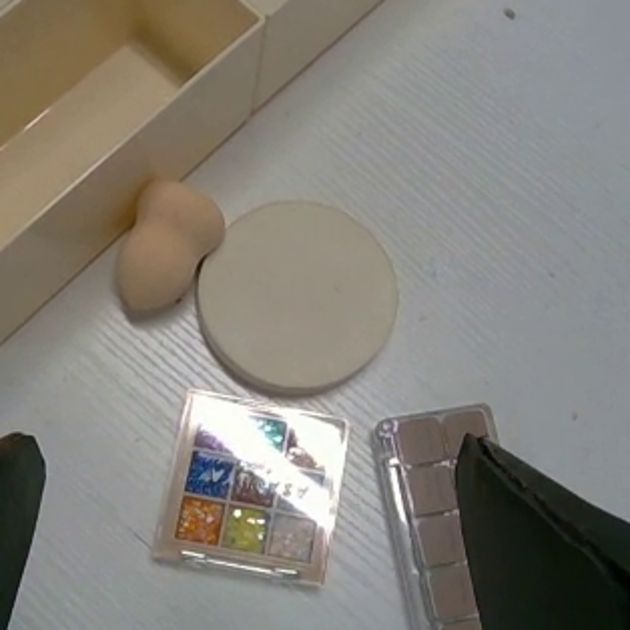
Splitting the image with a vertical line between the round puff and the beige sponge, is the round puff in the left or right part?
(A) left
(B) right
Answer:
B
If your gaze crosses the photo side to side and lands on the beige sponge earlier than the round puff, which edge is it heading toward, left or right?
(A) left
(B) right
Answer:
B
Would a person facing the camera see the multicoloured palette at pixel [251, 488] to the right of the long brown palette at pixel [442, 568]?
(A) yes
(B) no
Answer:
A
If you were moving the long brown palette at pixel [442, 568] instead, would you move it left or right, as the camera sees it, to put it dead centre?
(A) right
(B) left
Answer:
B
